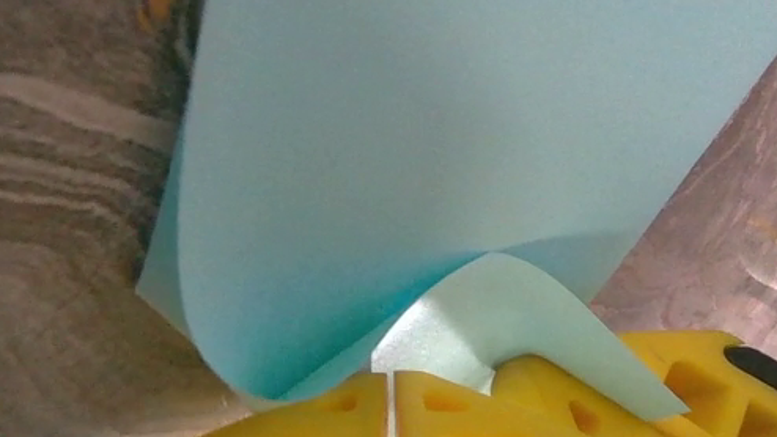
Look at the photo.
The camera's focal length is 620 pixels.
<question>What vertical offset, in the gripper frame, lies between the sheet @ x=497, y=32 and the gripper's approach axis? No need to be exact.</question>
<answer>6 centimeters up</answer>
<question>how far is the sheet @ x=497, y=32 off the gripper centerline, left or right? No need to be exact.</question>
<answer>1 centimeter to the right</answer>
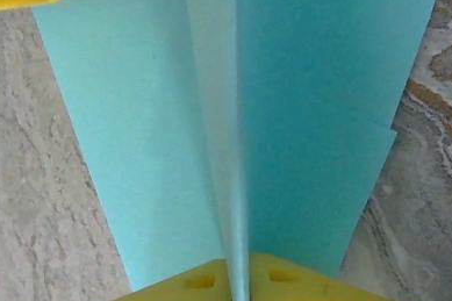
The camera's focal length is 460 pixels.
<question>What vertical offset, in the gripper frame, lies between the paper @ x=318, y=1 and the gripper's approach axis? No need to be exact.</question>
<answer>5 centimeters up</answer>
